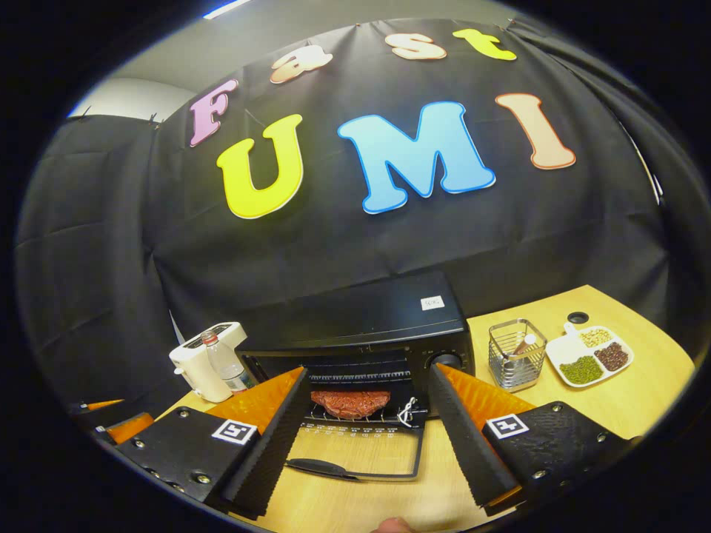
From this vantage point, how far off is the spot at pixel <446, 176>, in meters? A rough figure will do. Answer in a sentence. The spot at pixel <446, 176> lies at roughly 0.51 meters from the camera.
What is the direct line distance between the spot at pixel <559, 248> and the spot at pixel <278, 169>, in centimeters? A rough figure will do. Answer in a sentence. From the spot at pixel <559, 248> to the spot at pixel <278, 169> it is 81 centimeters.
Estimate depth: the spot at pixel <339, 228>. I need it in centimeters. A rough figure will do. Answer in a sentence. In this image, the depth of the spot at pixel <339, 228> is roughly 60 centimeters.
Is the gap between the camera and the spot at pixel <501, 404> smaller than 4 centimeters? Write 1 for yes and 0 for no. 0
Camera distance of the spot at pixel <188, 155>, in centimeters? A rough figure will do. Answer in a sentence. The depth of the spot at pixel <188, 155> is 66 centimeters.
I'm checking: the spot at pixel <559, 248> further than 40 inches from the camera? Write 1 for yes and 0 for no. 0
